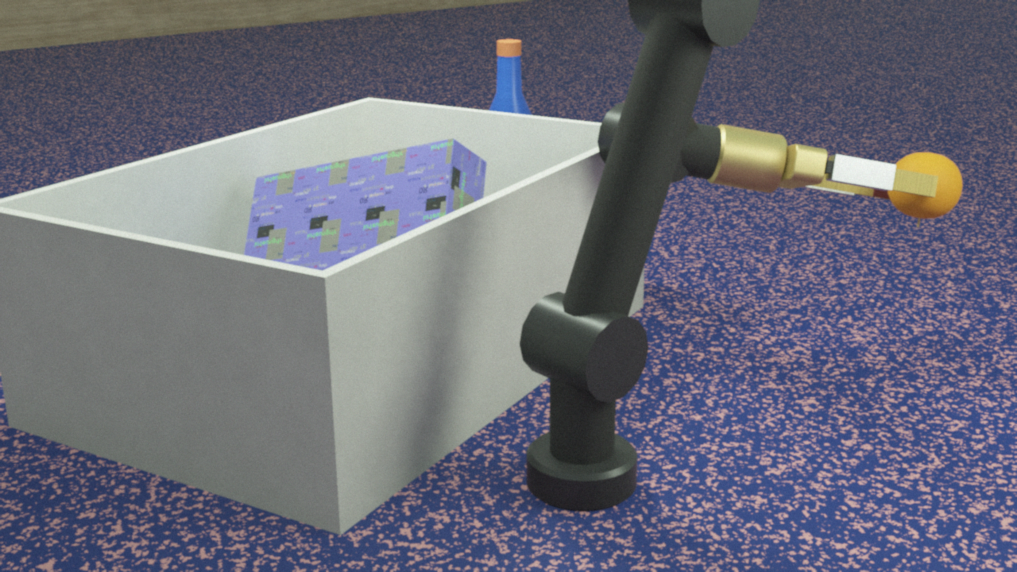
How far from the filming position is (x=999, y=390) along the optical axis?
121.4 centimetres

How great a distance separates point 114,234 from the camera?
991 millimetres

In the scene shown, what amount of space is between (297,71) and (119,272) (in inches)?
86.22

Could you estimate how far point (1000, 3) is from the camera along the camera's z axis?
176.69 inches

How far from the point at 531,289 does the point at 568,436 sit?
0.229 m

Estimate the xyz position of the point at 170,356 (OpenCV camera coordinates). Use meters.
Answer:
(-0.284, 0.059, 0.999)

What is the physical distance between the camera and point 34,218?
3.407ft

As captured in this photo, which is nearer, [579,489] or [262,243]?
[579,489]

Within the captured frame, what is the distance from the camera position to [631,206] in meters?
0.954

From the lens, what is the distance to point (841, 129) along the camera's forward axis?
2402mm

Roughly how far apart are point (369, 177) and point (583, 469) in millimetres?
419

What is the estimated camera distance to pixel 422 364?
3.365ft

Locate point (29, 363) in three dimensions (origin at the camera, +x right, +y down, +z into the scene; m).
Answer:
(-0.443, 0.072, 1.101)

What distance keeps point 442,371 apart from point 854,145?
1.441 metres

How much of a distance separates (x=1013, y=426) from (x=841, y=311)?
0.322 meters

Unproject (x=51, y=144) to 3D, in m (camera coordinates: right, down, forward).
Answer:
(-0.885, -0.273, 2.302)

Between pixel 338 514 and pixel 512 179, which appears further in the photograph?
pixel 512 179

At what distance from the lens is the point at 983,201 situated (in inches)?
74.31

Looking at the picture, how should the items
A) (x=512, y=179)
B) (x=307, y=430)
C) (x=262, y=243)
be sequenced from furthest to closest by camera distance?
(x=512, y=179), (x=262, y=243), (x=307, y=430)

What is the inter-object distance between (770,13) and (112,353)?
3580 millimetres

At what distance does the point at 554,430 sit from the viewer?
1000 mm

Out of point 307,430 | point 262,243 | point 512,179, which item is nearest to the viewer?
point 307,430

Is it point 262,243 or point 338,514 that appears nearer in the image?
point 338,514
